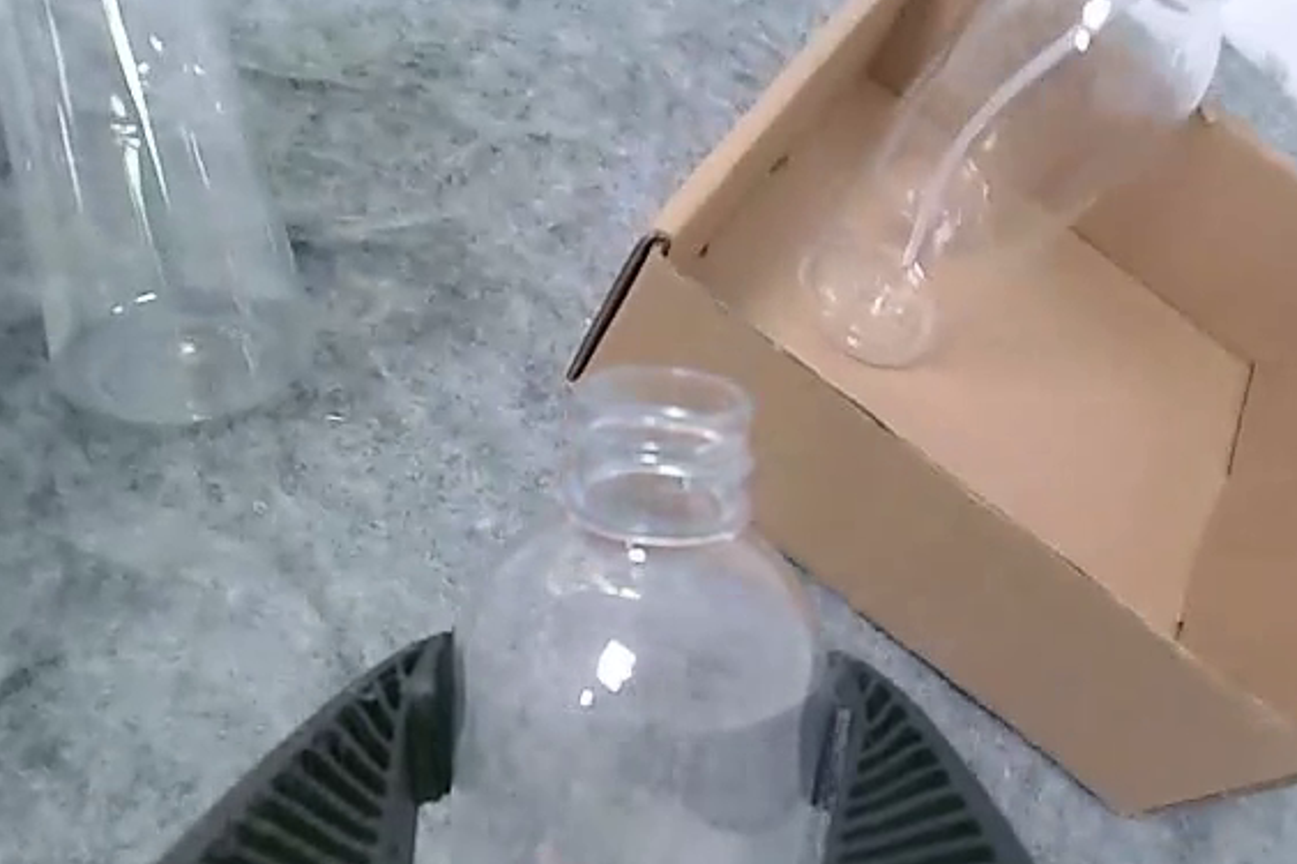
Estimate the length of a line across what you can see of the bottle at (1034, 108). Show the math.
True size ~ 4.2 cm
Opposite edges: (955, 43), (1120, 179)
Size in the image = sqrt((1120 - 955)**2 + (179 - 43)**2) = 214 px
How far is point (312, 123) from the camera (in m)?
0.235
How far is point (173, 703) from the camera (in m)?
0.174
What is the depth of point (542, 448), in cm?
21.8
